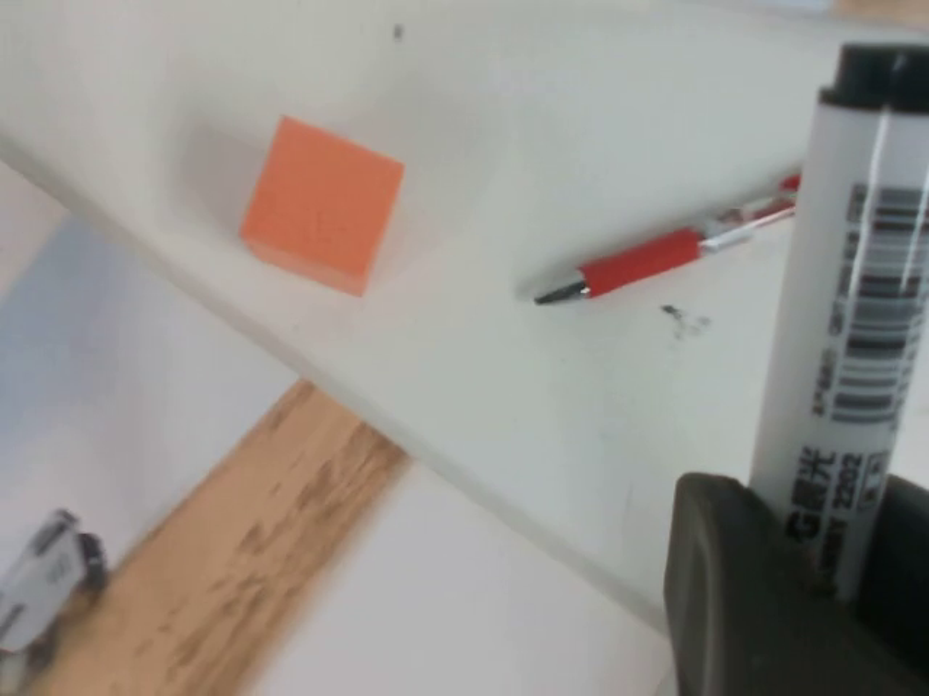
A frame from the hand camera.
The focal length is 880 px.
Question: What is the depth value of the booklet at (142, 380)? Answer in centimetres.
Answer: 25.8 centimetres.

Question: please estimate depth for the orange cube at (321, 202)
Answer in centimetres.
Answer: 24.4 centimetres.

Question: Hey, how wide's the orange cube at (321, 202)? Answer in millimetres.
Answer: 37 millimetres.

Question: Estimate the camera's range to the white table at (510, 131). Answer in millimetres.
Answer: 279 millimetres.

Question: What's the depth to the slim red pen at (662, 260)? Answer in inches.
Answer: 11.2 inches.

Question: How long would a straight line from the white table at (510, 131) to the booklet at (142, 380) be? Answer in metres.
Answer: 0.136 metres.

